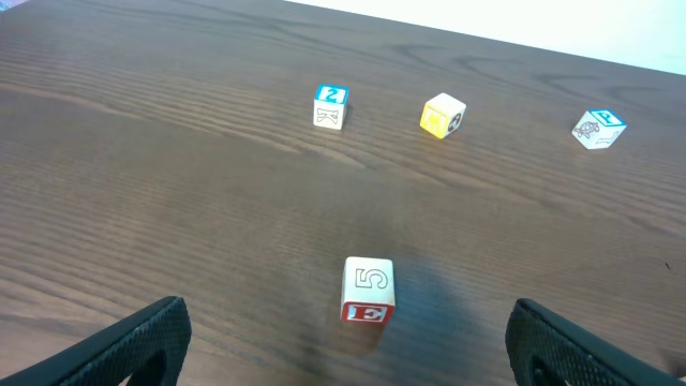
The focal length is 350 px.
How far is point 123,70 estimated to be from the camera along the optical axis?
38.7cm

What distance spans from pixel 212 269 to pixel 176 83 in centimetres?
24.3

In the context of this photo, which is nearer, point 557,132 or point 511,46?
point 557,132

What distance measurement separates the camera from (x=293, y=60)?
436 mm

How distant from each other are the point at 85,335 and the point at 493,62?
52.8cm

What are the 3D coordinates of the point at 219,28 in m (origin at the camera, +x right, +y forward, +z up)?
(-0.174, 0.475, 0.227)

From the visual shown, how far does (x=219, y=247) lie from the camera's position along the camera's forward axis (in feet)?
0.814

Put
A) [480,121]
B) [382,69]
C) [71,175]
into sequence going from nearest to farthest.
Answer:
[71,175] → [480,121] → [382,69]

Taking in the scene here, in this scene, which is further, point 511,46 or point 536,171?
point 511,46

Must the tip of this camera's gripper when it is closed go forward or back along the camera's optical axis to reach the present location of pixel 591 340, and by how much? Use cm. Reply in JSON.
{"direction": "back", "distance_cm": 2.6}

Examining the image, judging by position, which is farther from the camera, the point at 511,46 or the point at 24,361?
the point at 511,46

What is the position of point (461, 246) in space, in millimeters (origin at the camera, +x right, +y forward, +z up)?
(90, 269, -41)

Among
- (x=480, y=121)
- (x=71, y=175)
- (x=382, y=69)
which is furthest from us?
(x=382, y=69)

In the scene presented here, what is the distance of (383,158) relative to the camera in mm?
328

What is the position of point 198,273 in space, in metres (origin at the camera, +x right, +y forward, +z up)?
(-0.099, 0.233, -0.054)

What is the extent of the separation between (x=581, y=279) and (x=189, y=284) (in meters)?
0.282

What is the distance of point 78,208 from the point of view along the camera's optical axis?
259mm

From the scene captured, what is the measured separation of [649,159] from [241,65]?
1.526ft

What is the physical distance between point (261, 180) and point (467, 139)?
0.213 m

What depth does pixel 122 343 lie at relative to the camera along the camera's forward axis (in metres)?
0.069

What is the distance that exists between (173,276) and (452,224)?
211 mm

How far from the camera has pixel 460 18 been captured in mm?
551

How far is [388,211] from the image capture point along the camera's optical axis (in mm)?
285

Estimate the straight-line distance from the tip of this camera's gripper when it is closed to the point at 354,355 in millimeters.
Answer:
130

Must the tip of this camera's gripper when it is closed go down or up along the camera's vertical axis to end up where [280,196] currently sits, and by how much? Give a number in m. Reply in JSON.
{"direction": "up", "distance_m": 0.031}

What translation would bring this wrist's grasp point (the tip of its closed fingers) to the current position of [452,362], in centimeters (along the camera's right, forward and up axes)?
(6.6, 11.5, -6.9)

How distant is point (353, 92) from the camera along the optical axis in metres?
0.397
